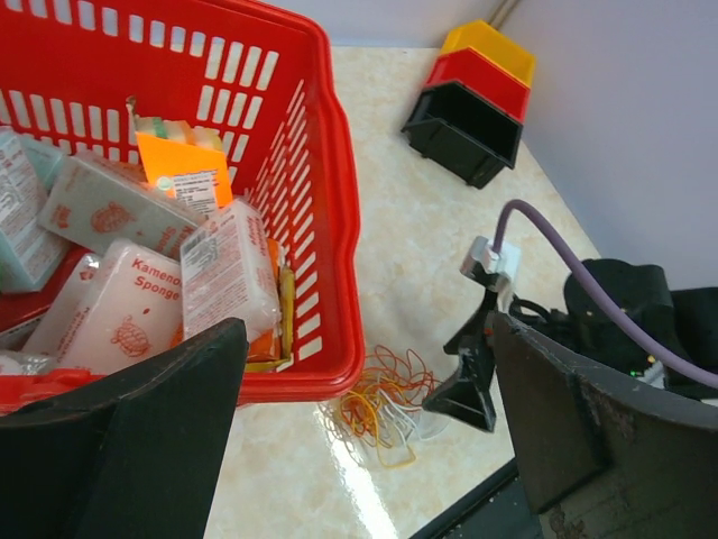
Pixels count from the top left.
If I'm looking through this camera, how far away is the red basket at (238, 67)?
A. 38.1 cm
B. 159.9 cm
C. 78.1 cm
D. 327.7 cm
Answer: A
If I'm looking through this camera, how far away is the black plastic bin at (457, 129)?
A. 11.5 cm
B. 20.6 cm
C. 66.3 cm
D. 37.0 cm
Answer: C
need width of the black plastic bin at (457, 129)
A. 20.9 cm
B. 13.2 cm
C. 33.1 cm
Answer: B
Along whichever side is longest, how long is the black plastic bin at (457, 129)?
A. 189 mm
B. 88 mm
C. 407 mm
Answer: A
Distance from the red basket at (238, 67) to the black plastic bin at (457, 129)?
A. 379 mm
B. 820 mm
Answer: A
